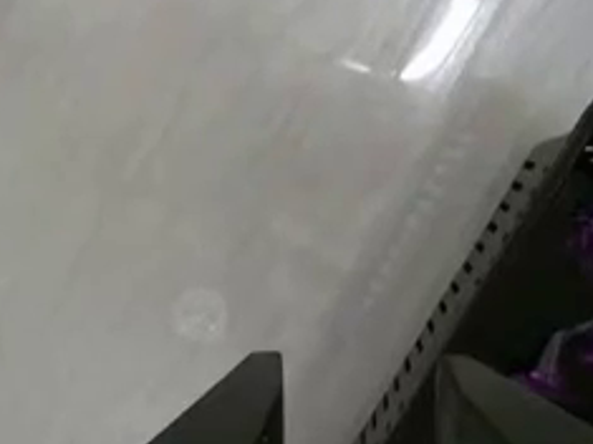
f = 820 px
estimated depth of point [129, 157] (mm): 242
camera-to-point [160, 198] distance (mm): 245
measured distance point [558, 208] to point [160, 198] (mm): 122
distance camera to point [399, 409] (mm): 217
